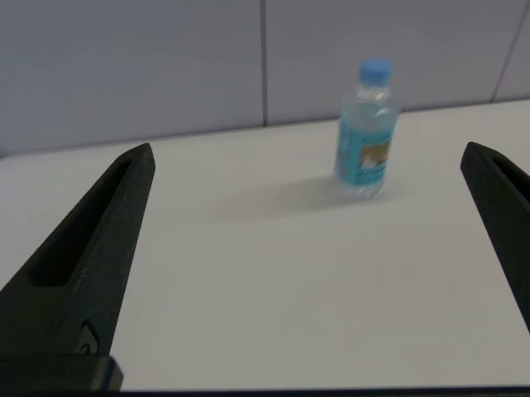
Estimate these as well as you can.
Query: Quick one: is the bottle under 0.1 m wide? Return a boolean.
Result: true
